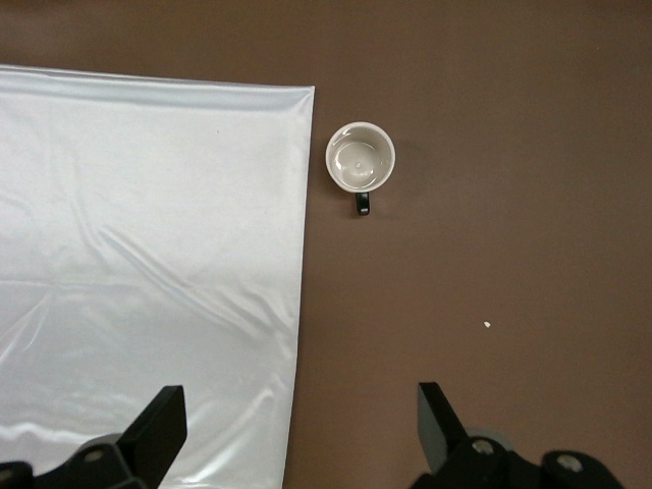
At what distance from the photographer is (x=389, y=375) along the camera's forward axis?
66.3 centimetres

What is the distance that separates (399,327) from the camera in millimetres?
657

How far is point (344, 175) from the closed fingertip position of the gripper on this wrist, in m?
0.506

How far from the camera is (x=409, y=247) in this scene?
64.6 centimetres

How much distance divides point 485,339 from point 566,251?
19.5cm

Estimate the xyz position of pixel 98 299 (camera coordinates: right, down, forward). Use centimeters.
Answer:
(-39.1, 9.0, 66.4)

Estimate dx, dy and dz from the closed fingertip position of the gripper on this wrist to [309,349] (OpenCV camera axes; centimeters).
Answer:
(-2.2, 11.6, 50.2)

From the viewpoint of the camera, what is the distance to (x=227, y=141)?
2.100ft

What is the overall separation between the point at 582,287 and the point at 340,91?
1.662 feet

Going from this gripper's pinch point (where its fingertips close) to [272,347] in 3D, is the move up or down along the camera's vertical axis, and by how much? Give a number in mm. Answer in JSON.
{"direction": "down", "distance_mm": 111}

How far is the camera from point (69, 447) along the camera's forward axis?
0.673 metres

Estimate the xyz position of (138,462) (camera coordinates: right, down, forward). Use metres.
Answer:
(-0.055, 0.063, 0.113)

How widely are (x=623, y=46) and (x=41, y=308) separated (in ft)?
3.414

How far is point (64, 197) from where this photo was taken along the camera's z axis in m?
0.655

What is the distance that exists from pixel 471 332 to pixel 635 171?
36.5 centimetres

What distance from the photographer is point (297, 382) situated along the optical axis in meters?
0.670

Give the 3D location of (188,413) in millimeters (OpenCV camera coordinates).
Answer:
(-239, 286, 670)

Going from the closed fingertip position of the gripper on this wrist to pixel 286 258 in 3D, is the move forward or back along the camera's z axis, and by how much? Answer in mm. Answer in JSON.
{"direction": "forward", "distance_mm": 489}

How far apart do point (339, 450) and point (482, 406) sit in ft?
0.832

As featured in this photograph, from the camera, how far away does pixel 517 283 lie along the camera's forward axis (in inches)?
25.31

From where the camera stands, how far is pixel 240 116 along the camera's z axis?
2.087 ft

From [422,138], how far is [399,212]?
124mm
